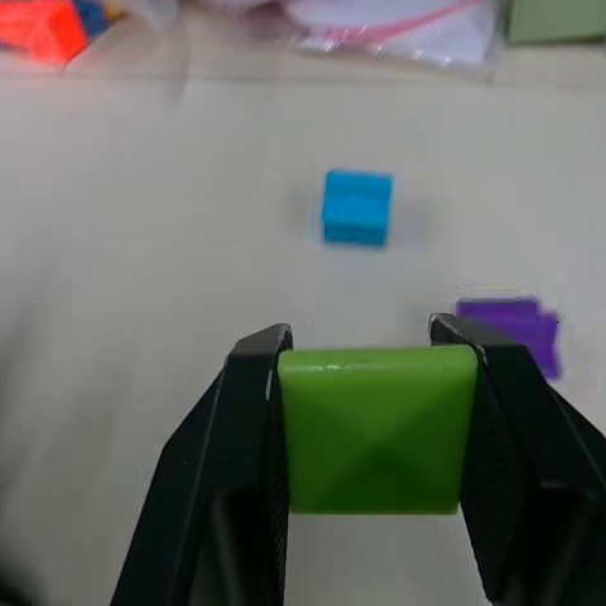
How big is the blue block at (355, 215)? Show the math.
Real span ≈ 3.3 cm
Endpoints: (353, 242), (359, 173)
Span in the image = √((359 − 353)² + (242 − 173)²) = 69 px
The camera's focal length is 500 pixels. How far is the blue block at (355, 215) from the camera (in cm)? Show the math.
Distance = focal length × real span / span in the image = 500 × 3.3 / 69 = 23.9 cm
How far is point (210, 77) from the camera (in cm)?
34.0
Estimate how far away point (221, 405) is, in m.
0.065
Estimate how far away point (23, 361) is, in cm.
20.3
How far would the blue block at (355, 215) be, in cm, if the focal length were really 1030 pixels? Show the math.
Distance = focal length × real span / span in the image = 1030 × 3.3 / 69 = 49.3 cm
